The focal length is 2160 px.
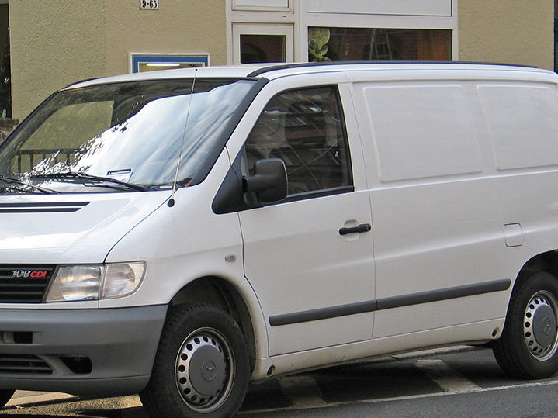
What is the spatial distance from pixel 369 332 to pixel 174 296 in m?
1.88

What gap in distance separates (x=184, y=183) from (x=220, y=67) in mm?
1741

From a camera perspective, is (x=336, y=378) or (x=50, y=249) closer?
(x=50, y=249)

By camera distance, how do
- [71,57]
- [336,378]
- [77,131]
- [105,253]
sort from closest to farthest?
[105,253] → [77,131] → [336,378] → [71,57]

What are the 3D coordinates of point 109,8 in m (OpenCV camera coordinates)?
(-1.99, -2.35, 25.28)

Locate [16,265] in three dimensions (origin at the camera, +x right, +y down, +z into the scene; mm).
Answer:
(-1305, 282, 10738)

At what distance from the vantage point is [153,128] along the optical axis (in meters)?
12.1

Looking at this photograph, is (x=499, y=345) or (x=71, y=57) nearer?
(x=499, y=345)

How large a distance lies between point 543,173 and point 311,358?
3.01m

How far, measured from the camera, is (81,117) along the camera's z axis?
42.2 ft

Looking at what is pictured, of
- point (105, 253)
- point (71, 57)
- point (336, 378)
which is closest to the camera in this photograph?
point (105, 253)

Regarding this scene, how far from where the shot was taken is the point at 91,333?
34.3 feet

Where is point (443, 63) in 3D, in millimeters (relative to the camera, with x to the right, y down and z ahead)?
(1071, -950, 14100)

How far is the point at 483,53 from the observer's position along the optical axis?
101ft

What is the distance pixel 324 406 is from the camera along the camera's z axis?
42.4 ft

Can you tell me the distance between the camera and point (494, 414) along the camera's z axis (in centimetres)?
1225

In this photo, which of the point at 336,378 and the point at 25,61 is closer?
the point at 336,378

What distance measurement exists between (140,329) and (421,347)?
3.10 metres

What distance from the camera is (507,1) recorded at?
31.2 metres

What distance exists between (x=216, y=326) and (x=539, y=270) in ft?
13.3

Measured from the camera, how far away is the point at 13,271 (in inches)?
423

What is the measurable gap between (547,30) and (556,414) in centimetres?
2031

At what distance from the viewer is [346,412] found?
12.5m
